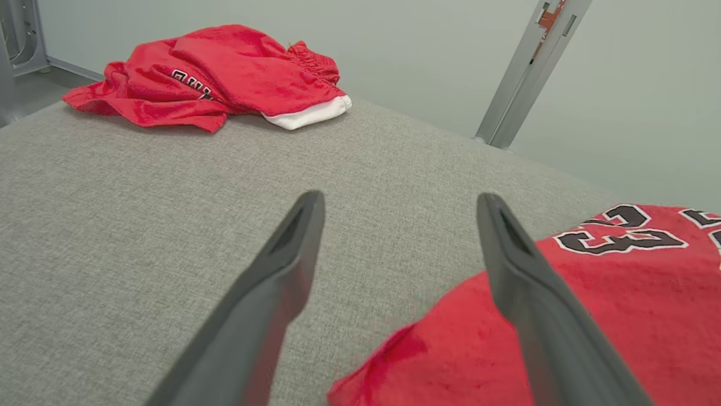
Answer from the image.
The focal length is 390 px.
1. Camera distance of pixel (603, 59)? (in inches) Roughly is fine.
24 in
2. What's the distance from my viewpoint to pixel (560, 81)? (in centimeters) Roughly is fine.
64 cm
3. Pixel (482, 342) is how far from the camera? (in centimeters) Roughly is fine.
18 cm
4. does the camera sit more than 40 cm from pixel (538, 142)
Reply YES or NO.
YES
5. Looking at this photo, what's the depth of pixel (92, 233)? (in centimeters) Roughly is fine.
21 cm
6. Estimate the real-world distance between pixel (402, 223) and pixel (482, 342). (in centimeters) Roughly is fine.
11 cm
